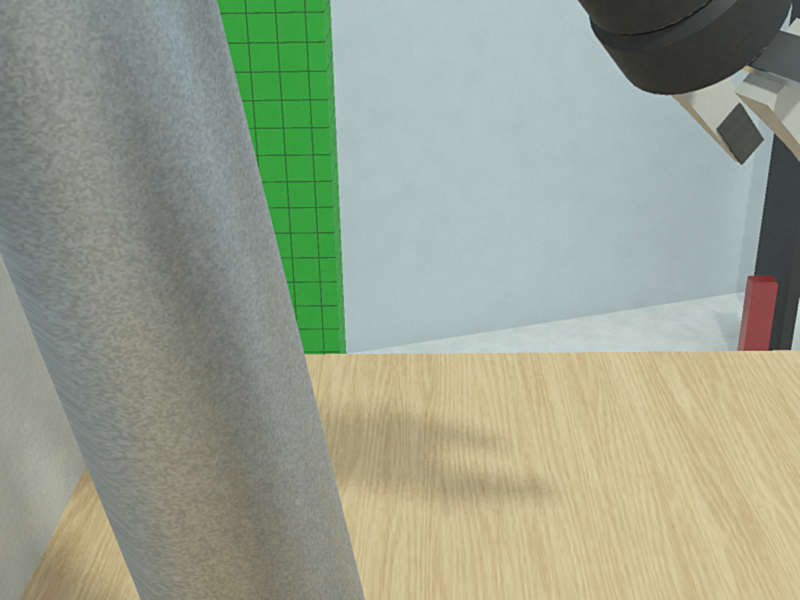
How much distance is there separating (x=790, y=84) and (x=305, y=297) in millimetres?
1541

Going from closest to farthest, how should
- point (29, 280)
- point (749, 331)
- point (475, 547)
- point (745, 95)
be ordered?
point (29, 280)
point (745, 95)
point (475, 547)
point (749, 331)

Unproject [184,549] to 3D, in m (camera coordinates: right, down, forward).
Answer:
(-0.070, 0.082, 0.342)

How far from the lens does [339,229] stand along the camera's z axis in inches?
77.70

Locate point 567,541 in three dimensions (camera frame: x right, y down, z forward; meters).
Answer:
(0.132, 0.191, 0.826)

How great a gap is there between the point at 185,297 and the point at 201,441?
0.05 metres

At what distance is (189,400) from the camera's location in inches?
12.29

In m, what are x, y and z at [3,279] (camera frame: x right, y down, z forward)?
(-0.285, -0.015, 0.751)

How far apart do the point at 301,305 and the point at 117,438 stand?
160.4 cm

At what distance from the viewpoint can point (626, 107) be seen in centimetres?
288.0

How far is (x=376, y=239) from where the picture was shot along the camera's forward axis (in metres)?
2.83

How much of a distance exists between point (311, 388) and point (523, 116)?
252.3 centimetres

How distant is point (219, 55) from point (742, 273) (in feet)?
10.32

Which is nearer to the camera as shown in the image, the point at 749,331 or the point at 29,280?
the point at 29,280

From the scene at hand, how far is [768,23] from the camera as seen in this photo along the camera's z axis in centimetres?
41.4

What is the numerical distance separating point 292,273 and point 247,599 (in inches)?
61.16

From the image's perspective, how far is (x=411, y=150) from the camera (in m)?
2.75

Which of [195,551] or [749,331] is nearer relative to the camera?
[195,551]

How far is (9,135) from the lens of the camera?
26.9 centimetres

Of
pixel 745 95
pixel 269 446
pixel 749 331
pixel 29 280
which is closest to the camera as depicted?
pixel 29 280

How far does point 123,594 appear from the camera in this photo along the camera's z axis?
30.69 inches

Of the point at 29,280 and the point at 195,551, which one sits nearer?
the point at 29,280

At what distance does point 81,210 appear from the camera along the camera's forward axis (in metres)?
0.28
